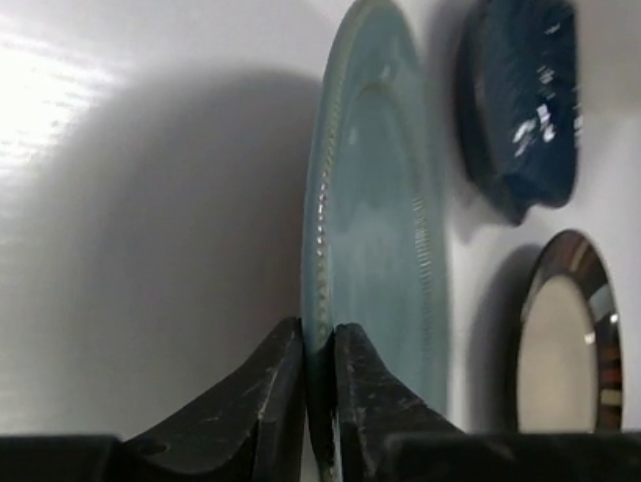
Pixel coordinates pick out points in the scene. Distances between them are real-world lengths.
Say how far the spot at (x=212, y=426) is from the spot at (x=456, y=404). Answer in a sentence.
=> distance from the spot at (x=212, y=426) to the spot at (x=456, y=404) is roughly 276 mm
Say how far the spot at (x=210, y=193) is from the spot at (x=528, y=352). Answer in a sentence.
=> distance from the spot at (x=210, y=193) to the spot at (x=528, y=352) is roughly 264 mm
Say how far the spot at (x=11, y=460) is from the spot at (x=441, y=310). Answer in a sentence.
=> distance from the spot at (x=11, y=460) to the spot at (x=441, y=310) is roughly 273 mm
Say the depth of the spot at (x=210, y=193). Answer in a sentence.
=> Measured from the camera, the spot at (x=210, y=193) is 216 mm away.
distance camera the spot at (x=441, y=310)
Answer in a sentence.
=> Seen from the camera, the spot at (x=441, y=310) lies at a depth of 295 mm.
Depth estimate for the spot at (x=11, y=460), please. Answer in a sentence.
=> The spot at (x=11, y=460) lies at roughly 34 mm from the camera.
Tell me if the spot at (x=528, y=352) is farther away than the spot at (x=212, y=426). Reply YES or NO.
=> YES.
